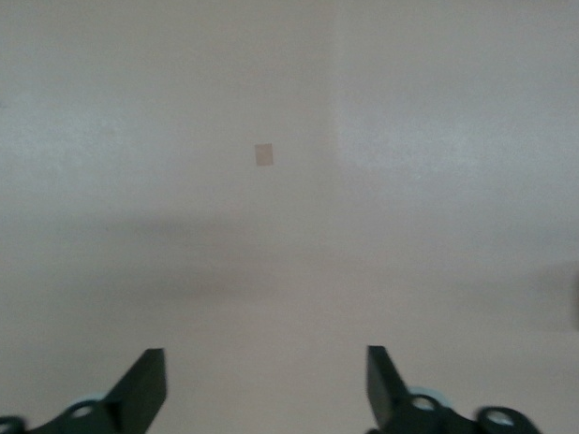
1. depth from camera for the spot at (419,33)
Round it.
Around 19 inches.
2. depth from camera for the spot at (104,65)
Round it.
Around 20 inches.
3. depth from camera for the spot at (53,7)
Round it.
Around 19 inches.
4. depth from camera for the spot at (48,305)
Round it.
Around 21 inches.
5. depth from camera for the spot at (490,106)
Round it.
Around 20 inches.
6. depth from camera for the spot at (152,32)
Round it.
Around 20 inches.
